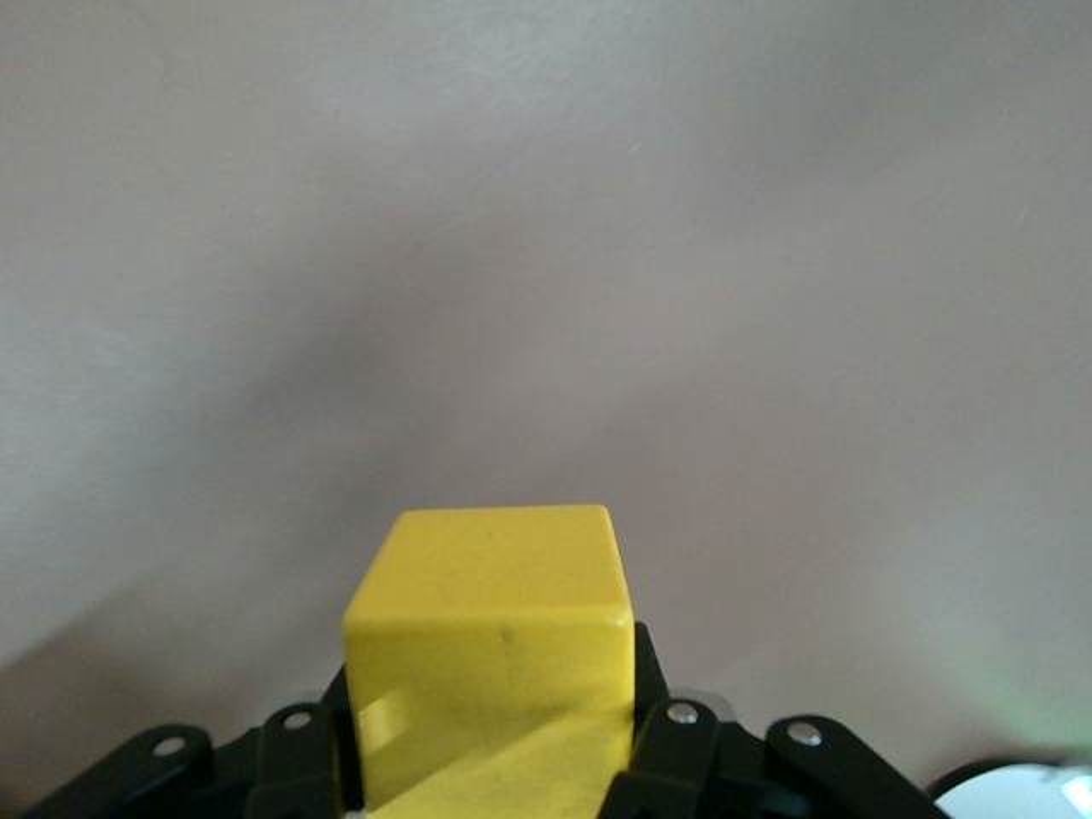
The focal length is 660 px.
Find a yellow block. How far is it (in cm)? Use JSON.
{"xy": [490, 615], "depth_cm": 11.2}
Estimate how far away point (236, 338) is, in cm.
35.3
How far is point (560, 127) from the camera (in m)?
0.330
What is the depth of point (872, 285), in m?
0.381
